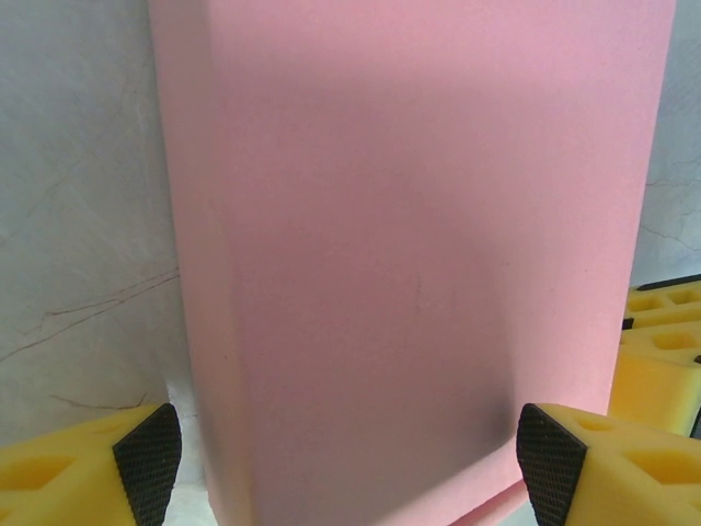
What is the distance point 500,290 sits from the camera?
0.286ft

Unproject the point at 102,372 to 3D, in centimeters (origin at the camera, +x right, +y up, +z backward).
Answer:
(-5.0, -2.2, -8.8)

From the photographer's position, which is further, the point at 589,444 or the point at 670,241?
the point at 670,241

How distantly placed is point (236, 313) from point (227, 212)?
15 mm

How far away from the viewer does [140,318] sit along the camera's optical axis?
0.090m

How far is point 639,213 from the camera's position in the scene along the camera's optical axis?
0.107 meters

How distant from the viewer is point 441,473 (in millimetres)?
90

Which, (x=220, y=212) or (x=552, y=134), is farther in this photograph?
(x=552, y=134)

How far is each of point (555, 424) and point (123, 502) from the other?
0.252ft

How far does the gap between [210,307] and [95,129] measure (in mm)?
40

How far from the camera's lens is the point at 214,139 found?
0.058 m

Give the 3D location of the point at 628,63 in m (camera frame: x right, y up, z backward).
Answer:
(0.062, 0.044, -0.093)

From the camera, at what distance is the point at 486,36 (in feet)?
0.240

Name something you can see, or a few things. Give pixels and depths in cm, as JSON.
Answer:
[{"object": "box", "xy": [416, 242], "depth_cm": 7.5}]

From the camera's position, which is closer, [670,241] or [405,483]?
[405,483]

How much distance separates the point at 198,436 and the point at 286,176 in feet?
0.236

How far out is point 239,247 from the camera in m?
0.062

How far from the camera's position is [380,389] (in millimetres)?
79
